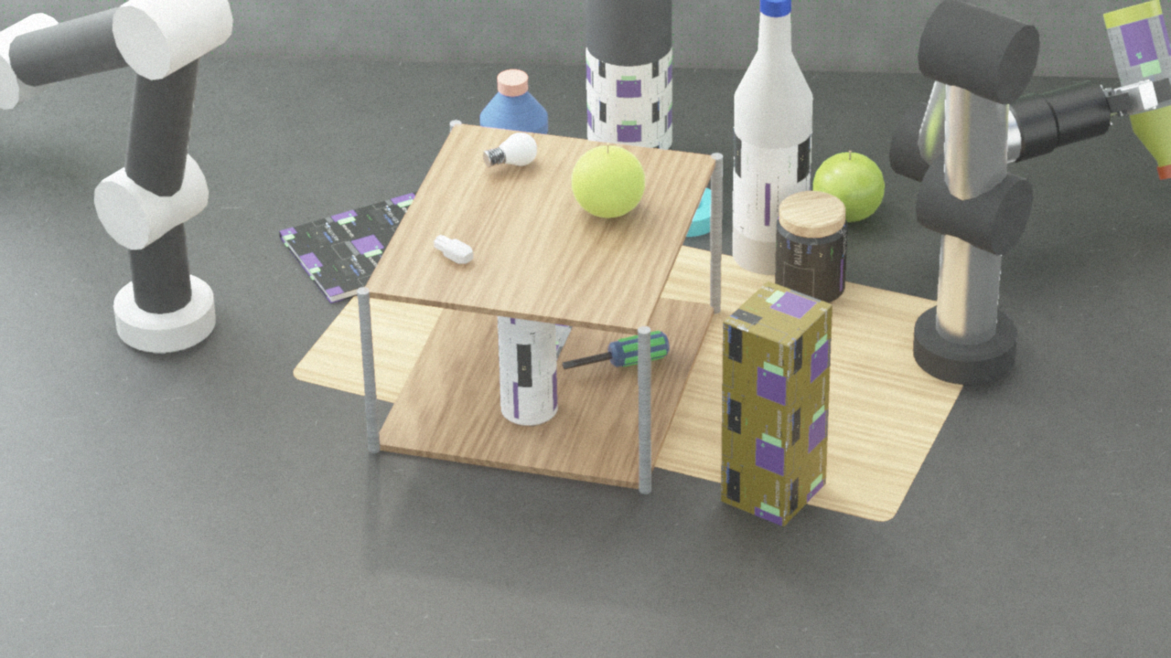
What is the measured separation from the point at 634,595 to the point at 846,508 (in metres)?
0.226

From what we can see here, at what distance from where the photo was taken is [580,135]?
3.332 metres

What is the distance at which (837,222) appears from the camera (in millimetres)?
3016

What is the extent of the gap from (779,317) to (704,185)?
0.831 ft

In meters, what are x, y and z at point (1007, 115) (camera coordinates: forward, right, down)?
(2.816, 0.383, -0.194)

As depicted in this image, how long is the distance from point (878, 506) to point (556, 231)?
388mm

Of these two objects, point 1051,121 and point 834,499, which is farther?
point 1051,121

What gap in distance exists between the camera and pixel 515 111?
3.134 m

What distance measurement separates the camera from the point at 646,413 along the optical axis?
109.40 inches

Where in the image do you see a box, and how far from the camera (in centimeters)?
[775,402], 271.6 centimeters

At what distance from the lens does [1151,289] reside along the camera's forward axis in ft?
10.113

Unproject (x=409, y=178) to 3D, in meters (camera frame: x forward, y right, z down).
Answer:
(3.269, -0.185, -0.159)

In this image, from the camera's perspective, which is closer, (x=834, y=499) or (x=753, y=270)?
(x=834, y=499)

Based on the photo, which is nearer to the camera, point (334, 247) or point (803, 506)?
point (803, 506)

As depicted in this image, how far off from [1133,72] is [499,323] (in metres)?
0.732

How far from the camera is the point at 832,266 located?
9.967ft

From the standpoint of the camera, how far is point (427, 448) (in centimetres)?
288.1

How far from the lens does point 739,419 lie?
275.3cm

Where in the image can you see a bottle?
(768, 140)
